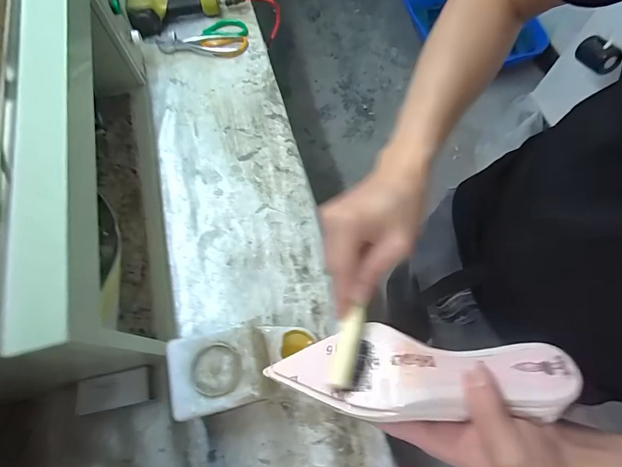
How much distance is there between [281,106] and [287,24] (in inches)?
43.56

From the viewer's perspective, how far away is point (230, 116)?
0.747 meters

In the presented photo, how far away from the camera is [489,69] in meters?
0.359

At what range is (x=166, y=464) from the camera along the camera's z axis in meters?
0.527

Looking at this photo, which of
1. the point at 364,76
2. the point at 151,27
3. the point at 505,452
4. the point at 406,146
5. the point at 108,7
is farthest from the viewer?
the point at 364,76

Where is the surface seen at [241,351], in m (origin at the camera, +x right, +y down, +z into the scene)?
(-0.092, 0.155, 0.479)

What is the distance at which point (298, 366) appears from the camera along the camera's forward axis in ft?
1.046

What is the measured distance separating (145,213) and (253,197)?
0.641 feet

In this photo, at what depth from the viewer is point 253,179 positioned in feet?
2.290

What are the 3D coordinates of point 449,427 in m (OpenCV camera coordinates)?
(0.108, 0.152, 0.285)

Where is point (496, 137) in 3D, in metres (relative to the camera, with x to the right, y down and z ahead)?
(0.724, -0.374, 1.425)

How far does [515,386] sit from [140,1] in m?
0.946

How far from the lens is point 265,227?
66.7 cm

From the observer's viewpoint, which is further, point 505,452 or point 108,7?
point 108,7

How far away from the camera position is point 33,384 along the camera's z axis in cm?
53.7

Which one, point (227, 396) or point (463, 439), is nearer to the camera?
point (463, 439)

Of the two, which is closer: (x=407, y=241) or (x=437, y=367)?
(x=437, y=367)

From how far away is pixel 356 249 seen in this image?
12.39 inches

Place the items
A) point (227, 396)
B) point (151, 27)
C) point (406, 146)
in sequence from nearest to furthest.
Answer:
point (406, 146) → point (227, 396) → point (151, 27)

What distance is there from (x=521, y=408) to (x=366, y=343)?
0.124m

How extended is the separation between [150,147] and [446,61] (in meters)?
0.575

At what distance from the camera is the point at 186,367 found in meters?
0.475

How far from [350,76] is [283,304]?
1305 mm
